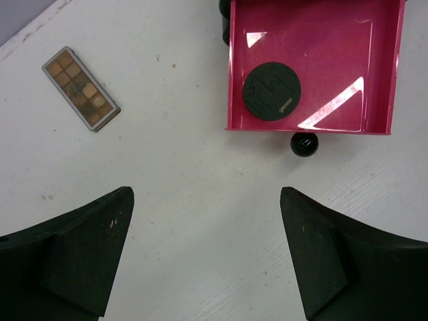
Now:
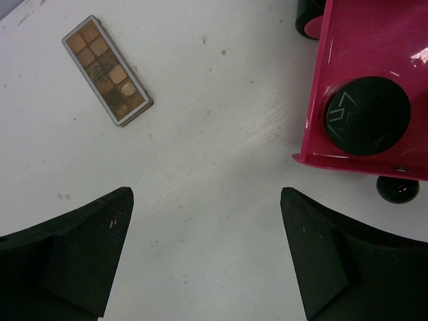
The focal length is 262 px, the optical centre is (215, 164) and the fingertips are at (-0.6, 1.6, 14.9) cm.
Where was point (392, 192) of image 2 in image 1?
[301, 148]
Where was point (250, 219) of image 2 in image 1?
[207, 195]
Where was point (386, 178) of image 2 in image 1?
[295, 137]
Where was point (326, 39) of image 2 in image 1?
[234, 41]
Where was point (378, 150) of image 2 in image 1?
[284, 115]
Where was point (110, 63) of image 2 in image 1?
[83, 82]
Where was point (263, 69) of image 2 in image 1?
[205, 76]
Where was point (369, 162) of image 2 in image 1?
[278, 124]
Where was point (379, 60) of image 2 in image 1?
[274, 51]
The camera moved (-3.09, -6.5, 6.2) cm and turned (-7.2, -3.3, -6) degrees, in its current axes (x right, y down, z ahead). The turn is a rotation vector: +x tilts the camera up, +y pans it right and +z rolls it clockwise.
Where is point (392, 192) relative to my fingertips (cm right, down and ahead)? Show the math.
Match in image 1: (301, 148)
Lens distortion: small
With the camera's turn undone = (301, 148) rotated by (7.2, 3.3, 6) degrees = (322, 124)
Parallax in x = 322 - 392 = -70 px
Pixels from centre = 322 - 215 = 107 px
Depth = (focal length · move right - pixels from centre · move ahead) / parallax = (262 · (-3.09) - 107 · 6.2) / (-70) = (-809.58 - 663.4) / (-70) = -1472.98 / (-70) = 21.0 cm
Right of the camera ≈ 14.4 cm
Down from the camera ≈ 2.3 cm
From the fingertips = (right, down, depth) - fingertips = (14.4, 2.3, 21.0) - (-0.6, 1.6, 14.9) = (15.0, 0.7, 6.1) cm
Would closing now pinch that exact spot? no
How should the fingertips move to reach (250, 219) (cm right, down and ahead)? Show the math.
Match in image 1: (207, 195)
Lens distortion: small
With the camera's turn undone = (207, 195) rotated by (7.2, 3.3, 6) degrees = (221, 162)
Parallax in y = 162 - 219 = -57 px
Pixels from centre = 162 - 164 = -2 px
Depth = (focal length · move down - pixels from centre · move ahead) / parallax = (262 · (-6.5) - (-2) · 6.2) / (-57) = (-1703 - (-12.4)) / (-57) = -1690.6 / (-57) = 29.7 cm
Right of the camera = (x - centre x) · depth / focal length = (250 - 215) · 29.7 / 262 = 4.0 cm
Down from the camera = (y - centre y) · depth / focal length = (219 - 164) · 29.7 / 262 = 6.2 cm
From the fingertips = (right, down, depth) - fingertips = (4.0, 6.2, 29.7) - (-0.6, 1.6, 14.9) = (4.6, 4.6, 14.8) cm
Would closing now pinch that exact spot? no
